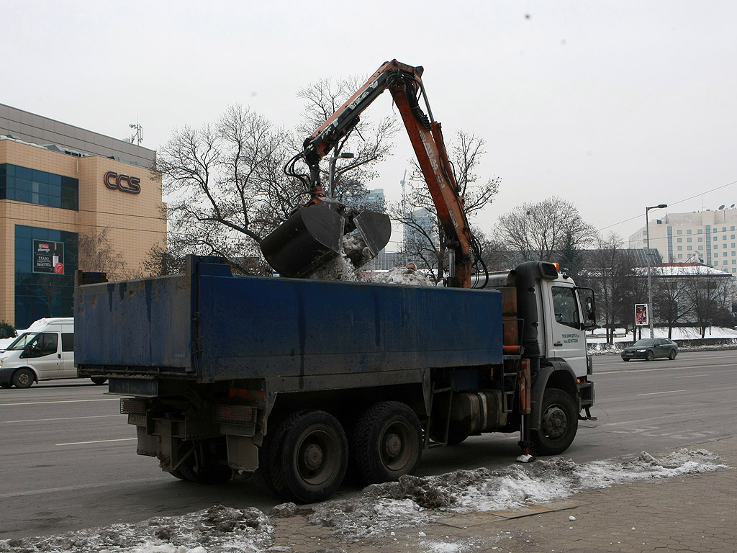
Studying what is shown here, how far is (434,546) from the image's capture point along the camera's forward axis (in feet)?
18.1

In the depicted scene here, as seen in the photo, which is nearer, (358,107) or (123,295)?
(123,295)

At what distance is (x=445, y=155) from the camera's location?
1125 cm

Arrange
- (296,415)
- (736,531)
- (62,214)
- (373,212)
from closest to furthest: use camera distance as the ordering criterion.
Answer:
(736,531) < (296,415) < (373,212) < (62,214)

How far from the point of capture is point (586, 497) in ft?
23.7

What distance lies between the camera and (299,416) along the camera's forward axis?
6992 mm

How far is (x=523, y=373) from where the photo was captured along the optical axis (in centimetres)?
966

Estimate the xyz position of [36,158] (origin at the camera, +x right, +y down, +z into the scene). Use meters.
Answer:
(-28.83, -10.28, 61.12)

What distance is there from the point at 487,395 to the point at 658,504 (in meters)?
2.82

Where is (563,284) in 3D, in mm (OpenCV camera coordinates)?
(3004, 116, 10828)

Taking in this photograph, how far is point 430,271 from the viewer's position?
117 feet

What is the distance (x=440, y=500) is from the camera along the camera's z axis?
22.2 ft

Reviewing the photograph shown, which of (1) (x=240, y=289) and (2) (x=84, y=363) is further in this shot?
(2) (x=84, y=363)

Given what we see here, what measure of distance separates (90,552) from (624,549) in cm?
405

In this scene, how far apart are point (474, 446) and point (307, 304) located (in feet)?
18.0

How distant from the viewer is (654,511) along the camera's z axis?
659 centimetres

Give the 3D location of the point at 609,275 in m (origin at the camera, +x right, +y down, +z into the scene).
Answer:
(24.81, -0.11, 72.38)

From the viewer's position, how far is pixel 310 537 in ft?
19.2

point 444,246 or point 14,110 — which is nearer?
point 444,246

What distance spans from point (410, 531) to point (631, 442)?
6691 millimetres

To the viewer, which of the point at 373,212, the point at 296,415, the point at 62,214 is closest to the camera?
the point at 296,415

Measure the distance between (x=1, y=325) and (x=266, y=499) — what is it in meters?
46.6

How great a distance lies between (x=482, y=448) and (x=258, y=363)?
5564 mm
